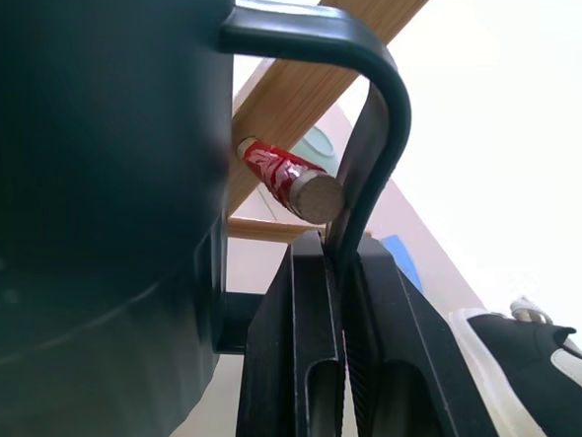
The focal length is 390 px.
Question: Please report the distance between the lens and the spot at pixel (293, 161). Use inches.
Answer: Around 3.2 in.

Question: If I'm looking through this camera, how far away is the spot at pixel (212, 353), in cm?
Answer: Maybe 10.1 cm.

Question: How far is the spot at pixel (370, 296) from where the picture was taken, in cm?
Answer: Approximately 6.8 cm.

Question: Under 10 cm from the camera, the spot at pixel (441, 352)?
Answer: yes

